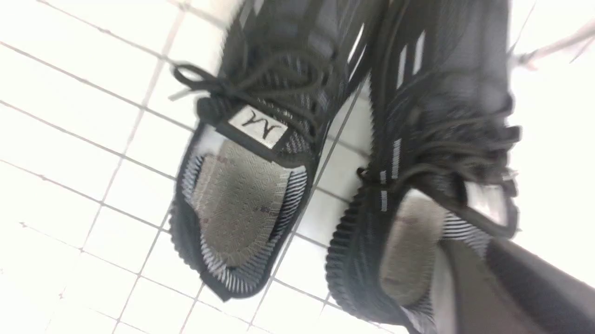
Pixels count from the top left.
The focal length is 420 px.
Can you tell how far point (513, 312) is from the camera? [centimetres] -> approx. 9.0 cm
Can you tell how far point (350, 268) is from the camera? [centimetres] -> approx. 28.6 cm
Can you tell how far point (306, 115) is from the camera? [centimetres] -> approx. 23.5 cm
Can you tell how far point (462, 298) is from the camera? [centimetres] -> approx. 8.8 cm
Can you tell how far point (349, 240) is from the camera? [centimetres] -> approx. 29.2 cm
